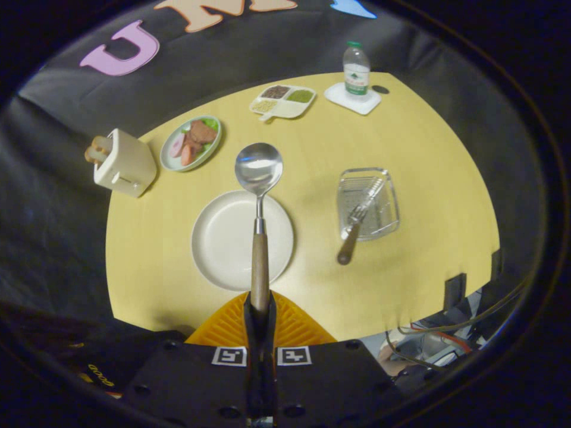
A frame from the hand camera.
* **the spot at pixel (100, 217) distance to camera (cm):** 69.4
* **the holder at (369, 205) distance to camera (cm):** 34.5
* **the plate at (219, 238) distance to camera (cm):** 37.3
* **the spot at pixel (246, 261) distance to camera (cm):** 34.9
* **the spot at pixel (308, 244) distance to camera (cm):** 34.5
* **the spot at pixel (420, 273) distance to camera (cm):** 28.3
